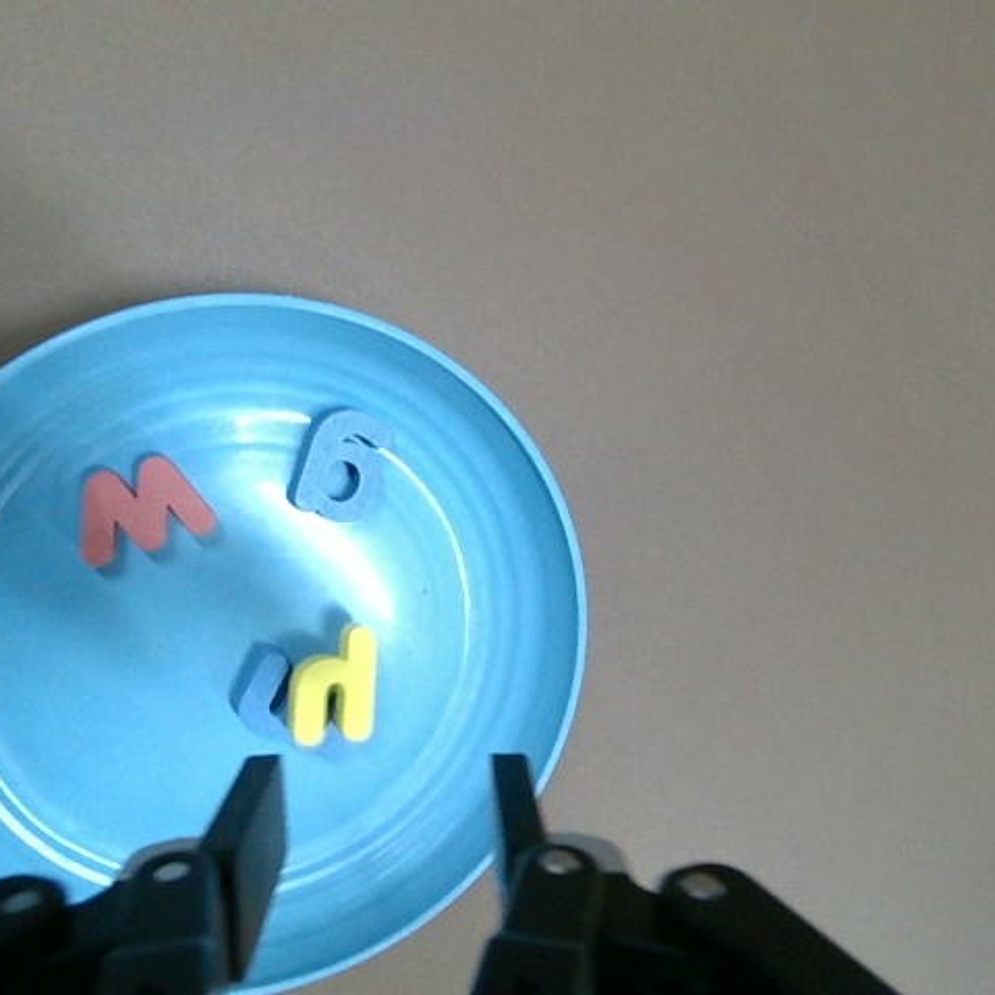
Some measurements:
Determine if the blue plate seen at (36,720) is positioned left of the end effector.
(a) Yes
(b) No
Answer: (a)
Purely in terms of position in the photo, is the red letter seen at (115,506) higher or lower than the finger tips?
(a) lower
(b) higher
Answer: (b)
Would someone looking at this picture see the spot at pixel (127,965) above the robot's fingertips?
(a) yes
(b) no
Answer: (b)
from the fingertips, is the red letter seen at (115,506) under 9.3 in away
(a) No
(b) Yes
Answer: (b)
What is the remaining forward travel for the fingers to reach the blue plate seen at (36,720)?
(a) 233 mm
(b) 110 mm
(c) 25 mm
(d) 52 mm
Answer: (d)
